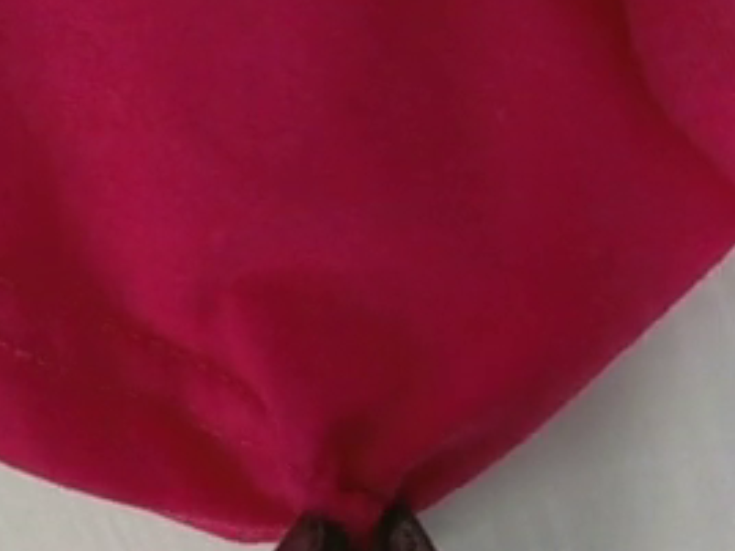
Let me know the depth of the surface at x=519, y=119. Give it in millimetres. 118 millimetres
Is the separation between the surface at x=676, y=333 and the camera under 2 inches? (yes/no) No
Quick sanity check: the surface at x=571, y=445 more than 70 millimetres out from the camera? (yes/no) Yes
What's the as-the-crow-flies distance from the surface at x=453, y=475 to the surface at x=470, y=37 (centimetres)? 5.0 centimetres
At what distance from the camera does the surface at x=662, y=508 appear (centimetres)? 13.8 centimetres
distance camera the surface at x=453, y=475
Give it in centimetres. 13.6 centimetres
